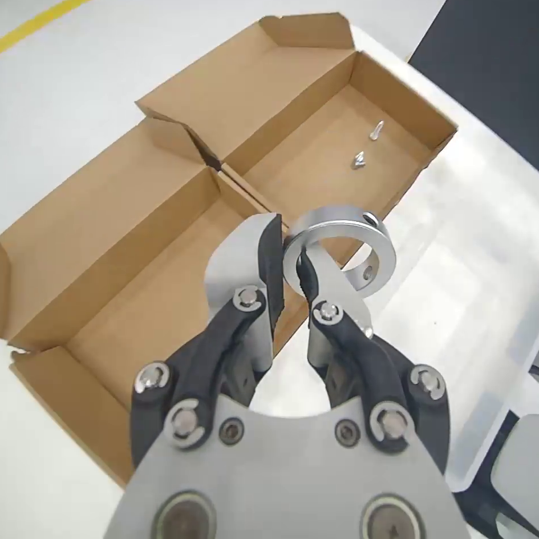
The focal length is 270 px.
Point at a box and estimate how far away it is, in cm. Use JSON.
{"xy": [92, 282], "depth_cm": 32.6}
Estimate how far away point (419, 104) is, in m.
0.444
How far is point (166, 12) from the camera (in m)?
1.367
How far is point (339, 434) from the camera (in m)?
0.059
